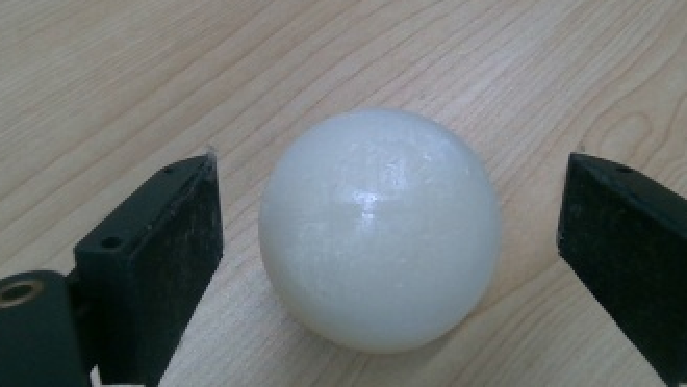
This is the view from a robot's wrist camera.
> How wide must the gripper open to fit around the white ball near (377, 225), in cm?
6.2 centimeters
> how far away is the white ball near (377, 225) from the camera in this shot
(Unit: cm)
11.2 centimeters
